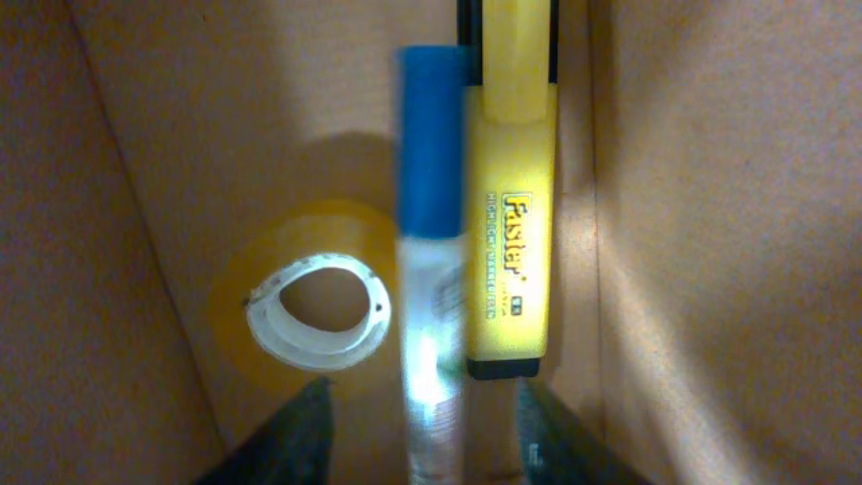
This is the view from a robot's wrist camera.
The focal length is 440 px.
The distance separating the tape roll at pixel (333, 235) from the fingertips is 0.05 meters.
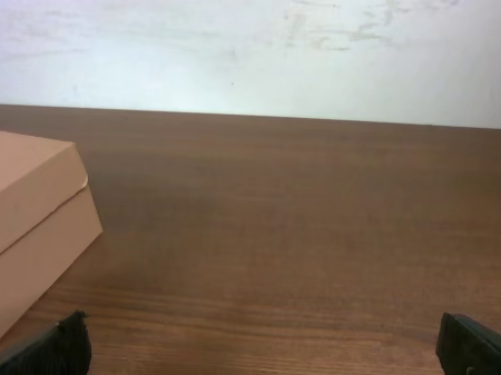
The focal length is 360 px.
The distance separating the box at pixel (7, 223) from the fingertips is 0.24 meters.
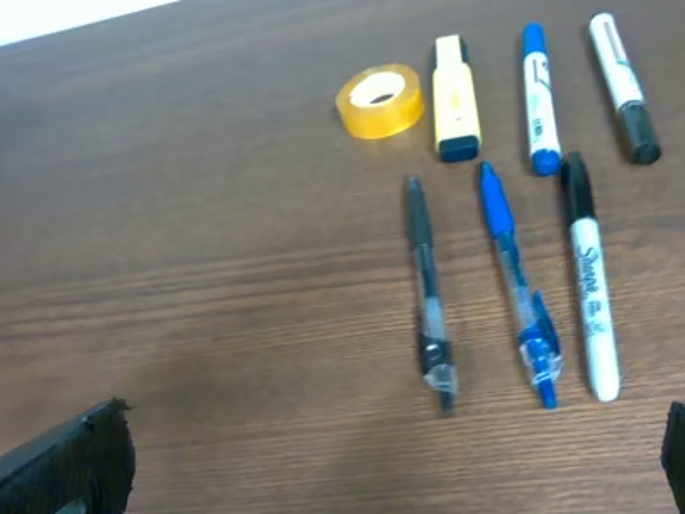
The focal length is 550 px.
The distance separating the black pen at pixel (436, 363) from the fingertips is 0.14 meters.
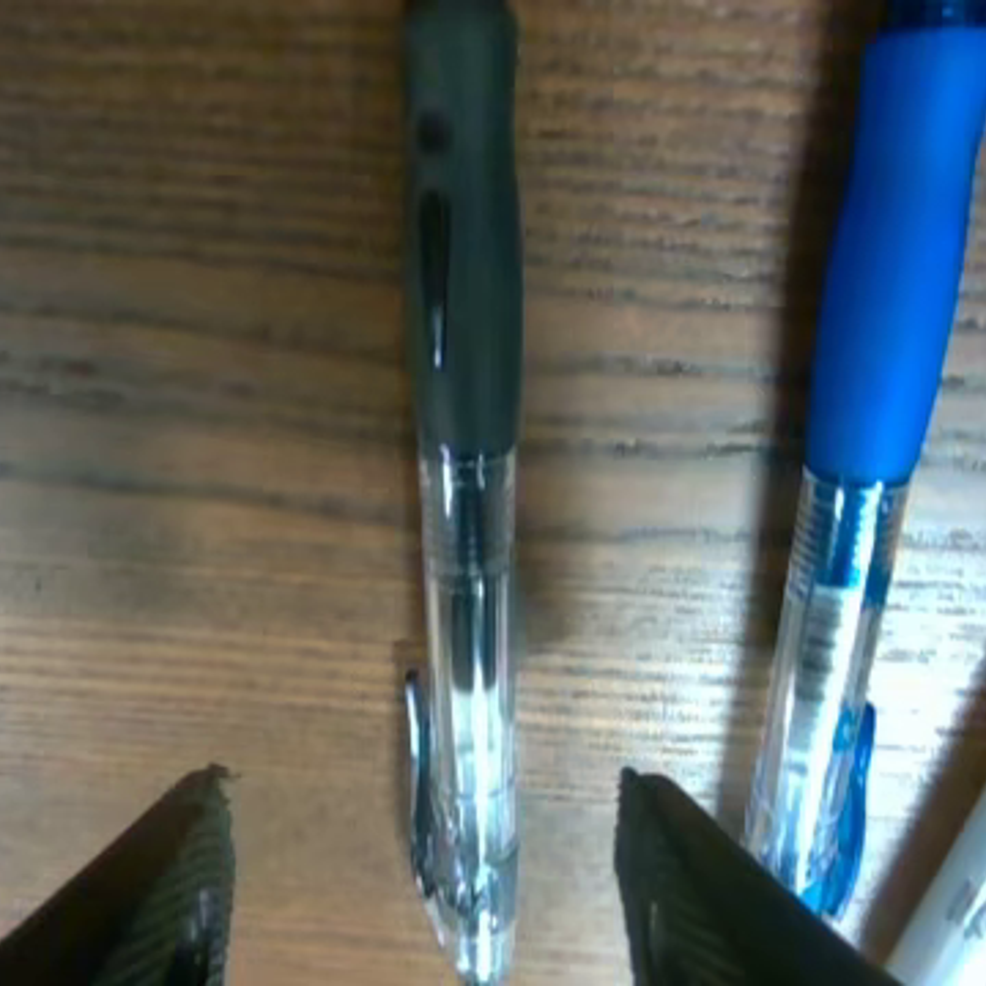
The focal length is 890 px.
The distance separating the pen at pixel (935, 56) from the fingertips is 0.09 meters.
